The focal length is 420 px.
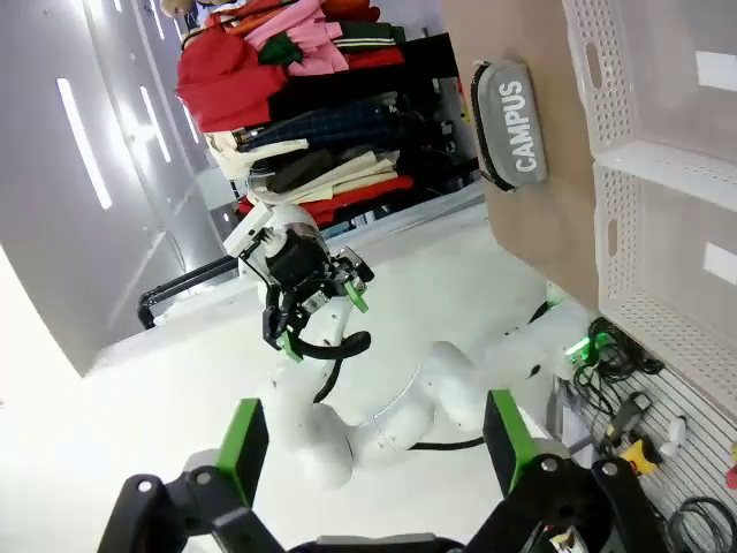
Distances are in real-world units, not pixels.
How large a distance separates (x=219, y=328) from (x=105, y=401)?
0.801 meters

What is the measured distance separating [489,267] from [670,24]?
1773mm

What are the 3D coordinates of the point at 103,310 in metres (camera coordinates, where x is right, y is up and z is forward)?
(-1.656, -0.166, 2.214)

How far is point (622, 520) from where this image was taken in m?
0.071

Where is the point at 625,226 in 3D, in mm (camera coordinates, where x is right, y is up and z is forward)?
(321, 72, 458)

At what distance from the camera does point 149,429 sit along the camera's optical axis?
6.263 ft

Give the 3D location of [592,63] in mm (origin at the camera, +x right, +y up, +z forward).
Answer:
(239, 237, 364)

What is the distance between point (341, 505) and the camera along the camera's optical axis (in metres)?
2.576

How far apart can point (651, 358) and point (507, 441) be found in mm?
792

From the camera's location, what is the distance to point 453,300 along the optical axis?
203.0cm

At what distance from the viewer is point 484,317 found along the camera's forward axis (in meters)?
2.130

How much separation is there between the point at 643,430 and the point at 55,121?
334.0cm

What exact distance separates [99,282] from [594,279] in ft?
8.760

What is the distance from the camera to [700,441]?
57.9 cm

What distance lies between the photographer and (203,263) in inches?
191.94

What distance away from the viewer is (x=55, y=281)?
177.1cm

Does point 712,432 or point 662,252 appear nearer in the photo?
point 662,252

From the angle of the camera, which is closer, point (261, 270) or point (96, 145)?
point (261, 270)

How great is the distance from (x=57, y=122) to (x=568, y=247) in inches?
119.05

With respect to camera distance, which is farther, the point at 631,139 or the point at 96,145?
the point at 96,145

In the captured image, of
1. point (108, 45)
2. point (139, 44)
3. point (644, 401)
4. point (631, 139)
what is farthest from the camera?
point (139, 44)

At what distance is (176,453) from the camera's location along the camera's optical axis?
2.009 meters

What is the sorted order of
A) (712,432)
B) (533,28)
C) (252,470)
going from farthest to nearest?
1. (712,432)
2. (533,28)
3. (252,470)
